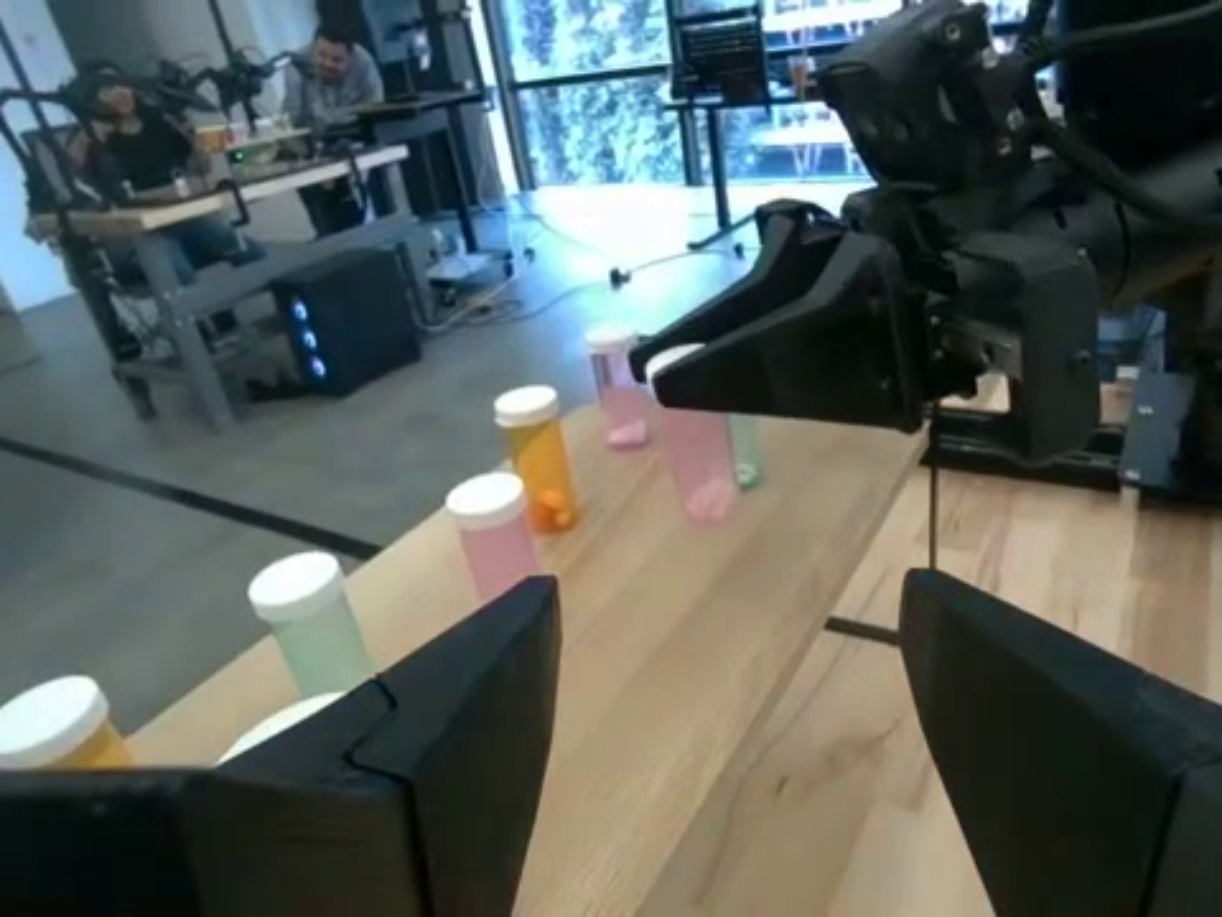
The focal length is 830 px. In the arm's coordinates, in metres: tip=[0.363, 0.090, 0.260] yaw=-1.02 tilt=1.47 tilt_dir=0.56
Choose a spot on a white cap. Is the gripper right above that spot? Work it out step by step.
White cap: pixel (47, 722)
Going straight down, the gripper lands: below the image
Error right in the image ≈ -0.170 m
Error up in the image ≈ 0.066 m
Image right, in the arm's axes = (cos(yaw), sin(yaw)) = (cos(-1.02), sin(-1.02)) = (0.523, -0.852)
Image up, in the arm's axes = (-sin(yaw), cos(yaw)) = (0.852, 0.523)
Move = error right * image right + error up * image up = -0.170 * (0.523, -0.852) + 0.066 * (0.852, 0.523) = (-0.033, 0.179) m
Target = tip + move = (0.363, 0.090) + (-0.033, 0.179) = (0.330, 0.269) m
Distance to move = sqrt((-0.033)^2 + 0.179^2) = 0.182 m
Lined up (within 0.02 m)? 0.182 >= 0.02, so no
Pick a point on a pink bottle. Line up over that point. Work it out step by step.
Pink bottle: pixel (487, 497)
Going straight down, the gripper lands: below the image
Error right in the image ≈ -0.074 m
Error up in the image ≈ 0.158 m
Image right, in the arm's axes = (cos(yaw), sin(yaw)) = (cos(-1.02), sin(-1.02)) = (0.523, -0.852)
Image up, in the arm's axes = (-sin(yaw), cos(yaw)) = (0.852, 0.523)
Move = error right * image right + error up * image up = -0.074 * (0.523, -0.852) + 0.158 * (0.852, 0.523) = (0.096, 0.146) m
Target = tip + move = (0.363, 0.090) + (0.096, 0.146) = (0.459, 0.236) m
Distance to move = sqrt(0.096^2 + 0.146^2) = 0.175 m
Lined up before the move (within 0.02 m)? 0.175 >= 0.02, so no
